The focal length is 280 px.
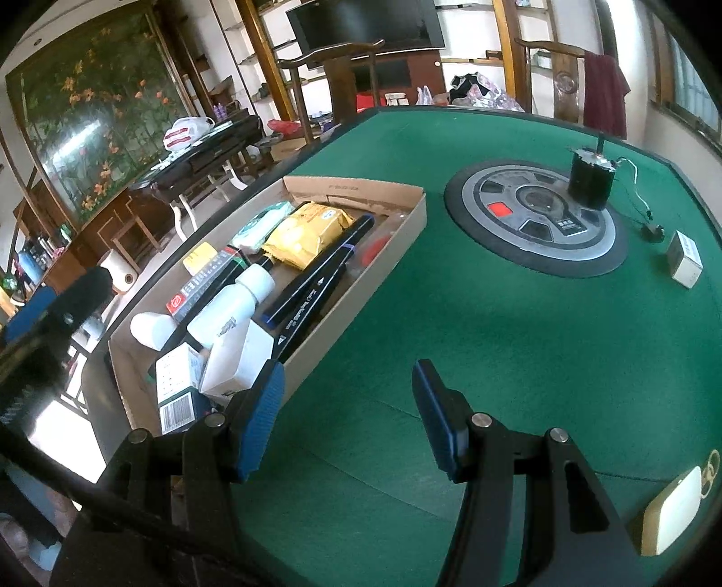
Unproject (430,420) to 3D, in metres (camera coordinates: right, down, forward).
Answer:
(0.027, 0.041, 0.085)

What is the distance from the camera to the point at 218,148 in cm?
136.3

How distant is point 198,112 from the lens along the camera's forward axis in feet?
7.60

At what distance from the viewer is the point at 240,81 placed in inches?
87.21

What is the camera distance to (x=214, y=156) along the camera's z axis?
1.35 meters

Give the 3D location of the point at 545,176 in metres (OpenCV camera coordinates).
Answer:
(0.260, -0.160, 0.274)

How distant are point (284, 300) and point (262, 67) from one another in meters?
2.96

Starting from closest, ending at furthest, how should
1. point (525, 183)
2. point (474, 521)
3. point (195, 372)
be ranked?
point (474, 521), point (195, 372), point (525, 183)

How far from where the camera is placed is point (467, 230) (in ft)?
0.79

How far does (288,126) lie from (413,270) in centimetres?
259.5

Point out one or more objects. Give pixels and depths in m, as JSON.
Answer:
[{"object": "yellow packet", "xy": [307, 232], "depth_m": 0.248}, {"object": "black markers", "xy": [320, 282], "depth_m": 0.214}]

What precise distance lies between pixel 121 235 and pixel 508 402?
278.3 centimetres

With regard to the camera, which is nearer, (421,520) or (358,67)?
(421,520)

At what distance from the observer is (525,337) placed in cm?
16.2

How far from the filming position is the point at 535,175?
0.917 ft

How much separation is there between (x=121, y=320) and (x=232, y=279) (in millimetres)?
222

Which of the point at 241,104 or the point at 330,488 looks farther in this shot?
the point at 241,104

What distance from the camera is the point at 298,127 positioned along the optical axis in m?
2.22
